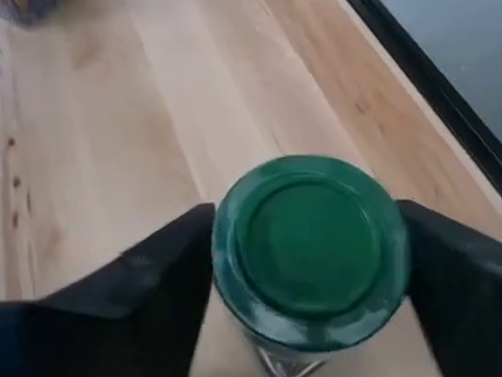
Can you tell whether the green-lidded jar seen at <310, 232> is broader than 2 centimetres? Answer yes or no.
Yes.
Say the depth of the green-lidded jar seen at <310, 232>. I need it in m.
0.089
